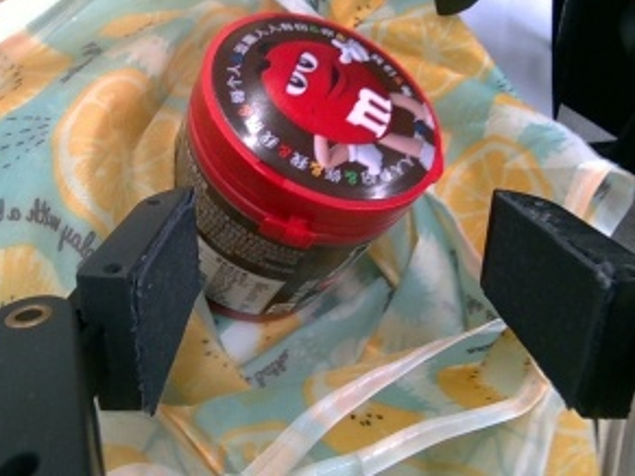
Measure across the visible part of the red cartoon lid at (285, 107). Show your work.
Actual size ≈ 6.0 cm
Opposite edges: (212, 44), (402, 209)
Apparent size = √((402 - 212)² + (209 - 44)²) = 252 px
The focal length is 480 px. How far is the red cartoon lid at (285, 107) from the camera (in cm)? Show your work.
Depth = focal length × actual size / apparent size = 480 × 6.0 / 252 = 11.4 cm
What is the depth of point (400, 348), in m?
0.164
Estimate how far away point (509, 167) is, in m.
0.165
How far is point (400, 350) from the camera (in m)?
0.159
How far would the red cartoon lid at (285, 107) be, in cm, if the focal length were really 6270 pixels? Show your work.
Depth = focal length × actual size / apparent size = 6270 × 6.0 / 252 = 149.3 cm
